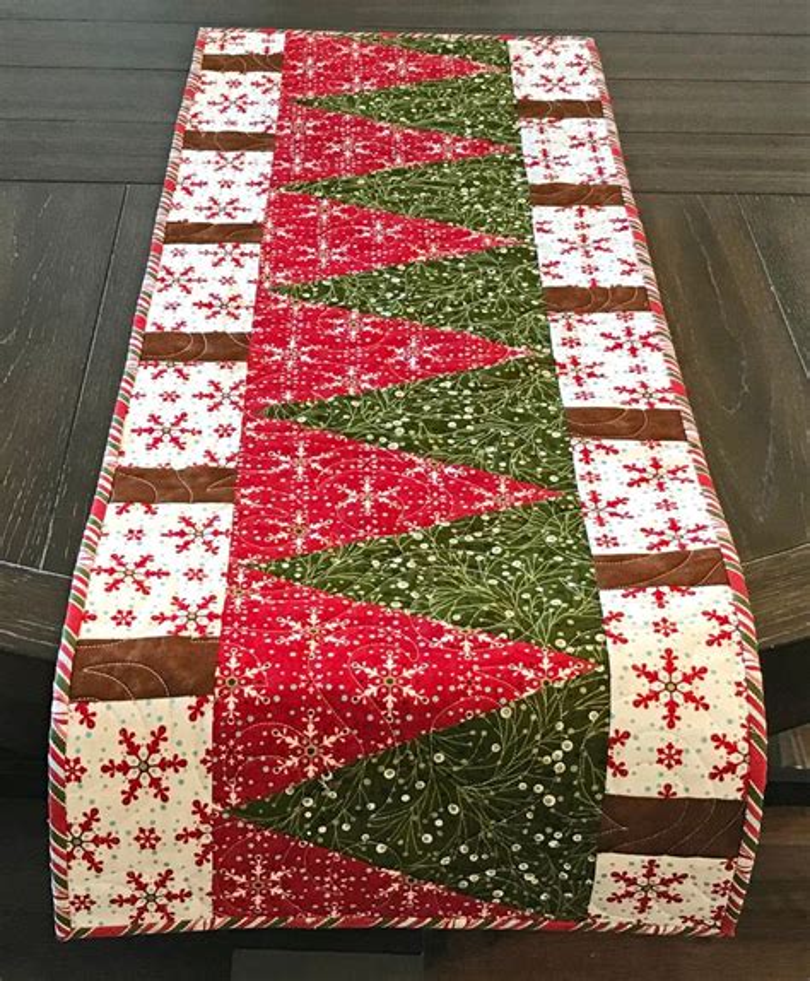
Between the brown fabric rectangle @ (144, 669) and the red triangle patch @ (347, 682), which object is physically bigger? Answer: The red triangle patch
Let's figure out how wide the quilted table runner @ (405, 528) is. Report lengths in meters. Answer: ~0.40 metres
